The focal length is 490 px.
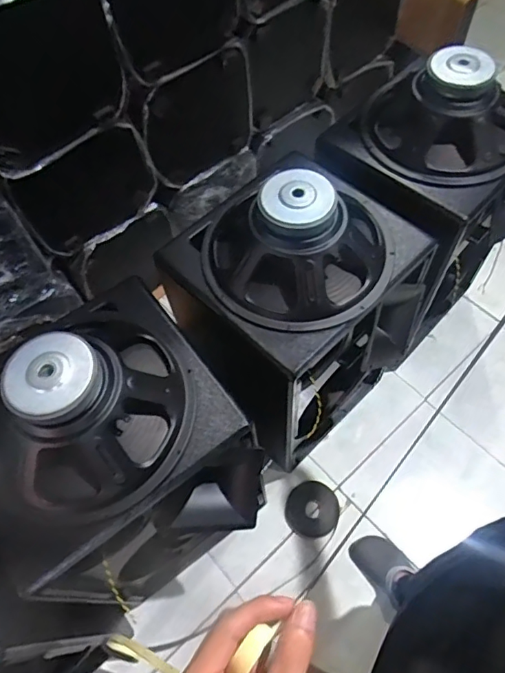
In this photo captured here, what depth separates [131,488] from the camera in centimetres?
75.1

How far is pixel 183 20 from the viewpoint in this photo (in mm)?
1116

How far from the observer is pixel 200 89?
130.4 centimetres

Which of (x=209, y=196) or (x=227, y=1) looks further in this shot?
(x=209, y=196)

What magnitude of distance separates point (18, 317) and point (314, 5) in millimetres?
1197

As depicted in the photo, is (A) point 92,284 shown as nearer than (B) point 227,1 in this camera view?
No

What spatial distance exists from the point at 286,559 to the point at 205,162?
3.815 ft

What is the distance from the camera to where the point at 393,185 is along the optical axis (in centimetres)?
106.5

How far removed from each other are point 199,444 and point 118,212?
85.0 cm

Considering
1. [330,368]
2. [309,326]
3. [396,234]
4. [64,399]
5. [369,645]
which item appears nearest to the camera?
[64,399]

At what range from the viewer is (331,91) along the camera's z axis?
5.492ft

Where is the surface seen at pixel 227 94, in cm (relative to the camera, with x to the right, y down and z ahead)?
(-7.0, -67.0, 136.0)

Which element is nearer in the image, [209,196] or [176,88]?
[176,88]

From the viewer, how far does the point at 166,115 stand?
131.4 centimetres

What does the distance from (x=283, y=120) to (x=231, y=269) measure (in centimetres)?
90.3

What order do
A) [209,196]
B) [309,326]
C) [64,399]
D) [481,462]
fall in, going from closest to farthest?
[64,399], [309,326], [481,462], [209,196]

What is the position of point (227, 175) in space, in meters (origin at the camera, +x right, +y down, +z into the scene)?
(-0.080, -0.514, 1.570)

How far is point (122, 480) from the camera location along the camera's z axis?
0.742m

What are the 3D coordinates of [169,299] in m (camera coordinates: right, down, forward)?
(-0.198, -0.088, 1.172)

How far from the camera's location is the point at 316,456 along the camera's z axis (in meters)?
1.448

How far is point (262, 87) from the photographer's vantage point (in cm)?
150.5

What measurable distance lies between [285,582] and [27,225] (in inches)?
44.98

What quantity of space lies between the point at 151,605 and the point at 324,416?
2.238 ft
